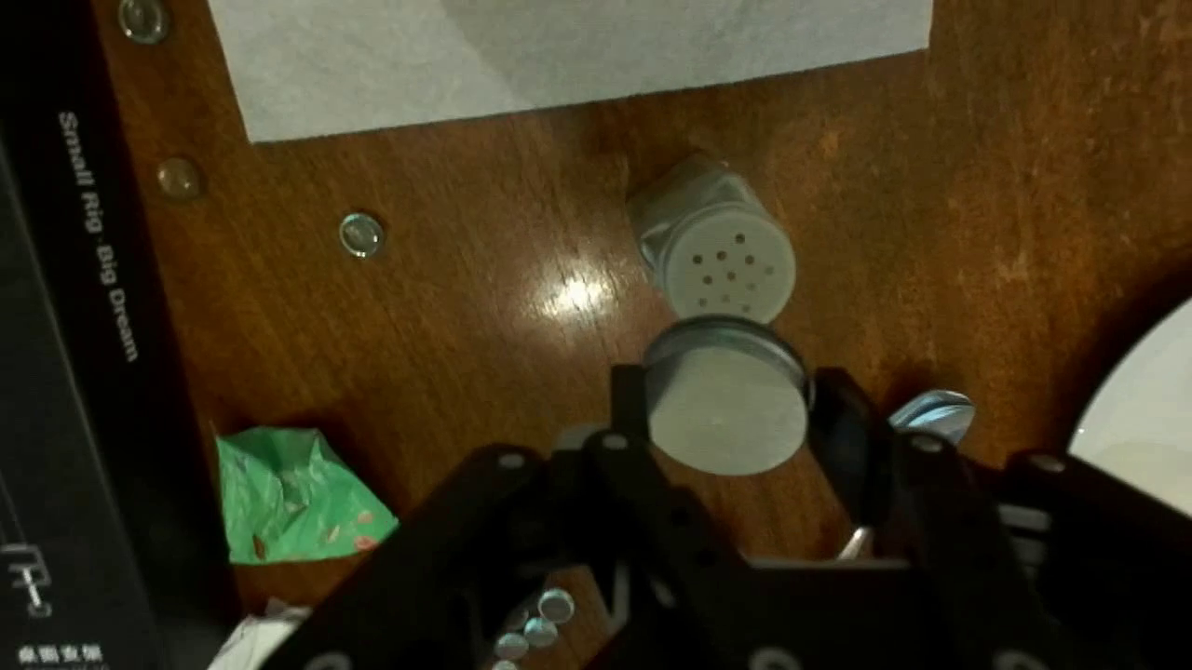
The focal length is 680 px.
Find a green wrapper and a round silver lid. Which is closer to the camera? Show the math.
Green wrapper: at (298, 498), depth: about 31.8 cm
Round silver lid: at (726, 410), depth: about 16.3 cm
Compare the depths: 16.3 < 31.8
Answer: round silver lid
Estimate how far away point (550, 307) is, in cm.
31.6
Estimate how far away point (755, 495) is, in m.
0.357
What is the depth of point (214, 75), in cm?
27.7
